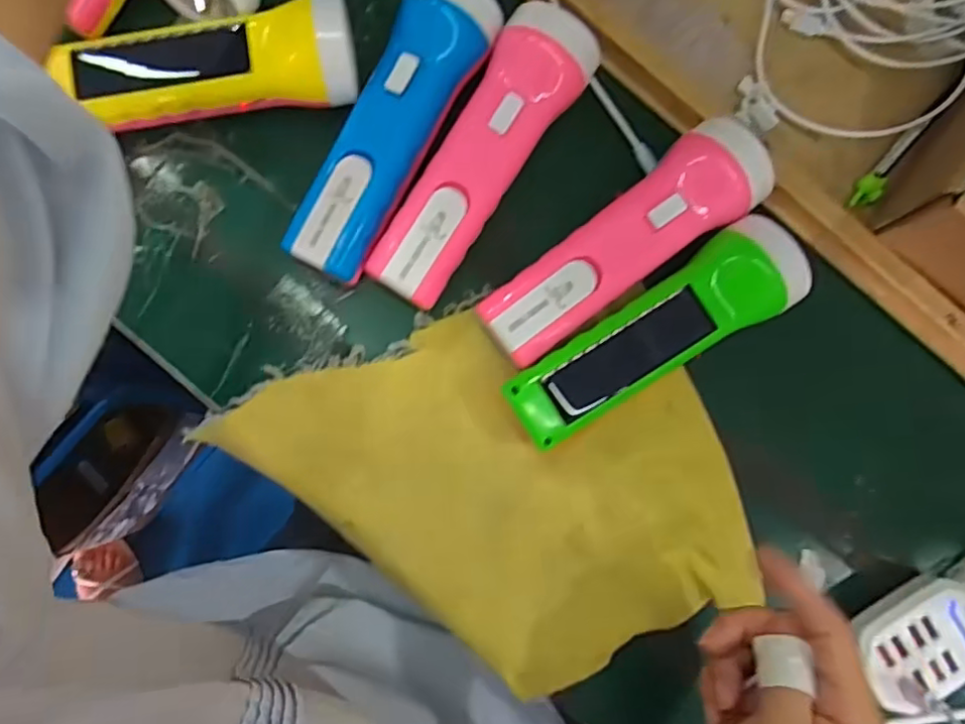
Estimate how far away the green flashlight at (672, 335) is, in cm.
33.6
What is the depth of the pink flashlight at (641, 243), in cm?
34.1
